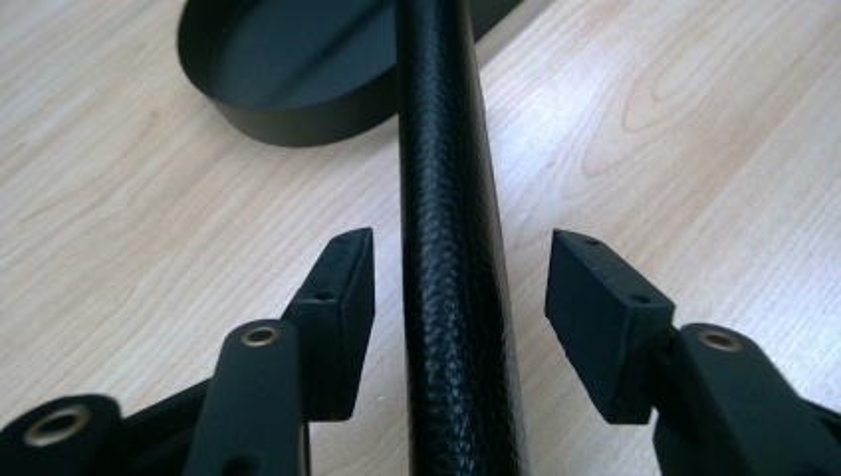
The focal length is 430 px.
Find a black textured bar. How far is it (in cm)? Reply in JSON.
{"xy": [459, 340], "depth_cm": 8.1}
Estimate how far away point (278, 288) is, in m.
0.200
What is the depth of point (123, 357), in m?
0.201
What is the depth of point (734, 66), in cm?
19.9
